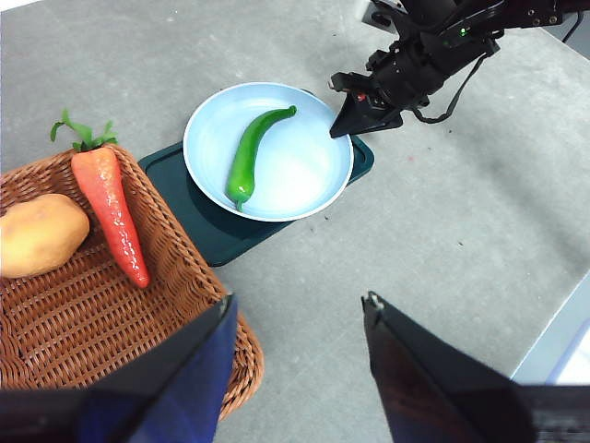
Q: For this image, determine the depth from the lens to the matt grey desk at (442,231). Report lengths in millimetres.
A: approximately 511 millimetres
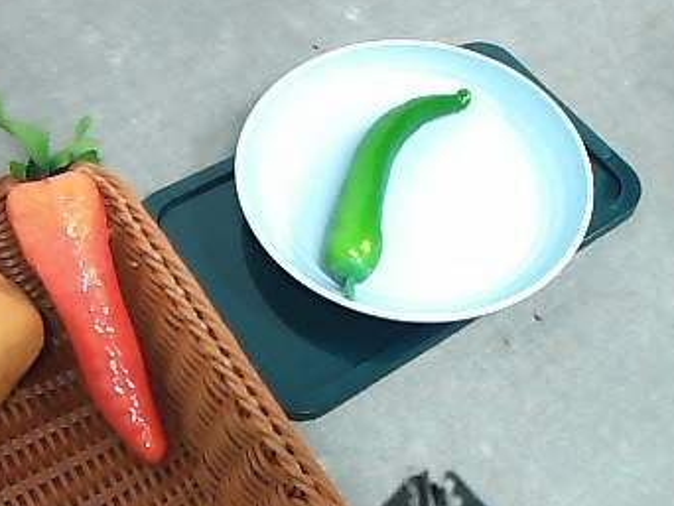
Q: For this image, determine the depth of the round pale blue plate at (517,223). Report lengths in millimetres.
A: approximately 517 millimetres
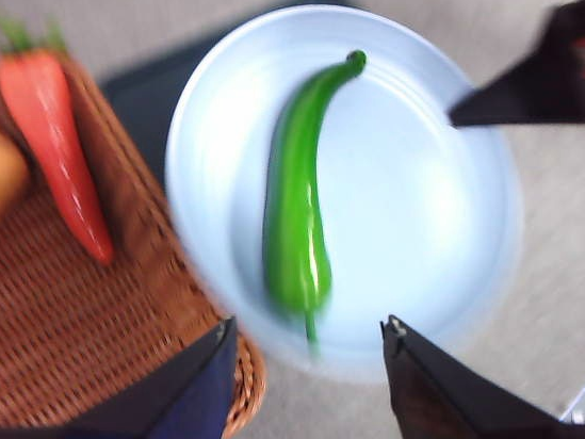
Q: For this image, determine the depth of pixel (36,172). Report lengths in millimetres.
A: approximately 362 millimetres
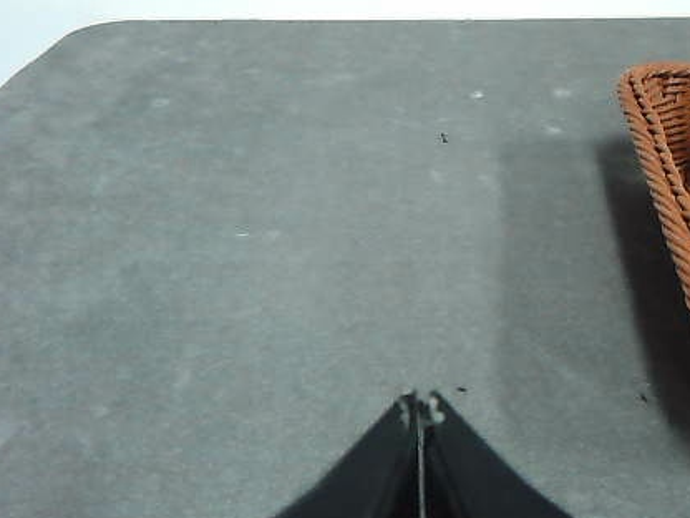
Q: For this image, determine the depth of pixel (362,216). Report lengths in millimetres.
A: approximately 418 millimetres
